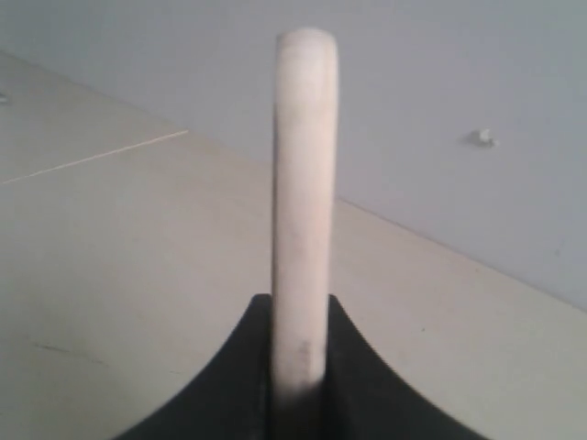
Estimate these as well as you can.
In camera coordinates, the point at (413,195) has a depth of 48.5 cm.
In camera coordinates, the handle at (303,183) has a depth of 7.9 cm.
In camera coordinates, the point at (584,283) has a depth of 39.1 cm.
